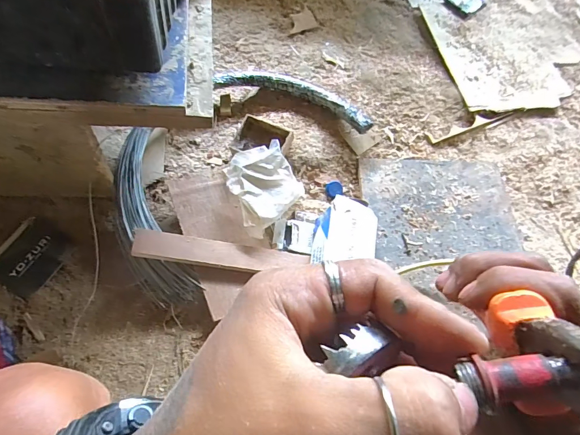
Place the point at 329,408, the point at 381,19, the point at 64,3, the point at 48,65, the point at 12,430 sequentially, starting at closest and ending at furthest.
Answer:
the point at 329,408, the point at 12,430, the point at 64,3, the point at 48,65, the point at 381,19

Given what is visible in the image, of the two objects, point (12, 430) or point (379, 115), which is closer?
point (12, 430)

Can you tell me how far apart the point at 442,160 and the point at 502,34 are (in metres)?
0.437

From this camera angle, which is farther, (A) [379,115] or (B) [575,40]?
(B) [575,40]

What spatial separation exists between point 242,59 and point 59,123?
0.494 meters

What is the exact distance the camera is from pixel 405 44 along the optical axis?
0.915m

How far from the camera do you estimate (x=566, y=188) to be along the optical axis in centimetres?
78.0

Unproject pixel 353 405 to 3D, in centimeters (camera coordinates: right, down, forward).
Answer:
(1.6, 4.8, 9.7)

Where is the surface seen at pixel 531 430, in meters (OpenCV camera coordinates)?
(0.107, 0.095, 0.174)

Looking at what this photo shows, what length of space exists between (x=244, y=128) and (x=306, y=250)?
0.268 meters

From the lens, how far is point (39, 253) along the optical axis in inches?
23.61

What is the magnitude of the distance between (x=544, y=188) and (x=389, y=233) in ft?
1.151

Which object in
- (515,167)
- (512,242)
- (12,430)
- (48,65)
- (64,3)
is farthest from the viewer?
(515,167)

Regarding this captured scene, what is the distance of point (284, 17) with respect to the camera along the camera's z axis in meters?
0.923

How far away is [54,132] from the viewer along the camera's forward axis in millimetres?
462

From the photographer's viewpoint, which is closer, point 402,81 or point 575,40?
point 402,81

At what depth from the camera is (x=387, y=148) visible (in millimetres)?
780

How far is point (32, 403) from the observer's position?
194mm

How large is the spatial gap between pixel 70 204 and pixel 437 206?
672mm

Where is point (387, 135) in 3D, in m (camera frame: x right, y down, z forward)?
(0.202, -0.170, 0.789)

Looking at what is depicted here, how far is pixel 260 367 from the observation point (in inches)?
4.33

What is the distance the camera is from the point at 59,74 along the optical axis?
1.257 ft

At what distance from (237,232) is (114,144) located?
0.969 ft
